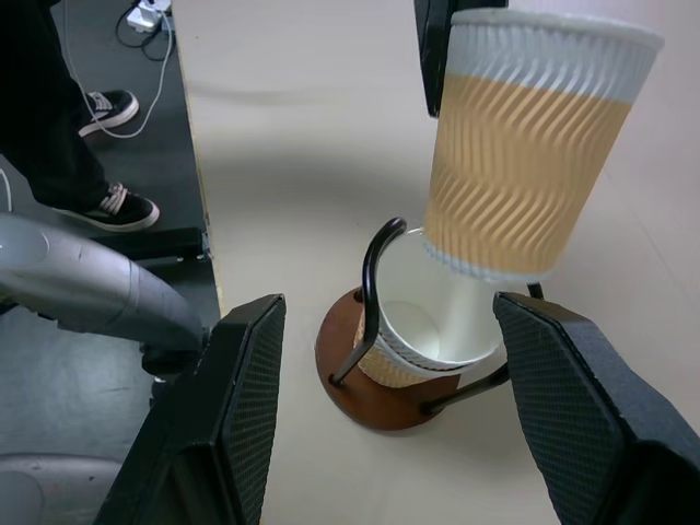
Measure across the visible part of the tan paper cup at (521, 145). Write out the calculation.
True size ~ 5.9 cm
Opposite edges: (437, 134), (606, 157)
Size in pixels = sqrt((606 - 437)**2 + (157 - 134)**2) = 171 px
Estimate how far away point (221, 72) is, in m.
0.40
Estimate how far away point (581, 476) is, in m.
0.07
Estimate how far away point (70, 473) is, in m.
0.36
